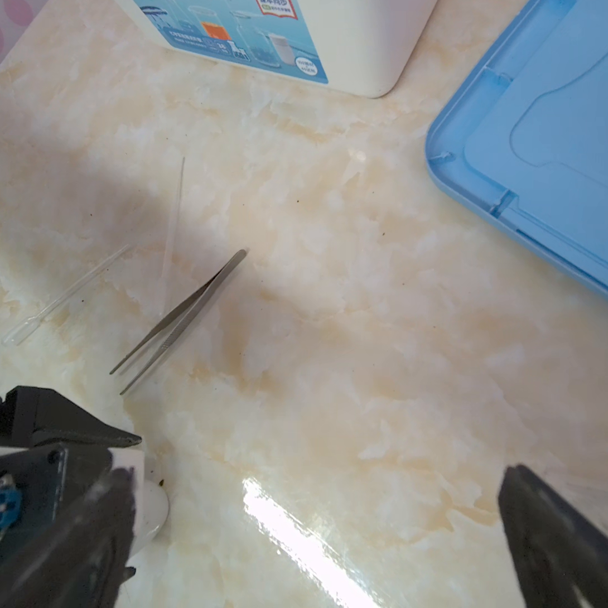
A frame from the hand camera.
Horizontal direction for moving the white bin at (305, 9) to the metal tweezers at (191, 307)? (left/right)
left

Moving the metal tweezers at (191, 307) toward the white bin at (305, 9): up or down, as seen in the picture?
up

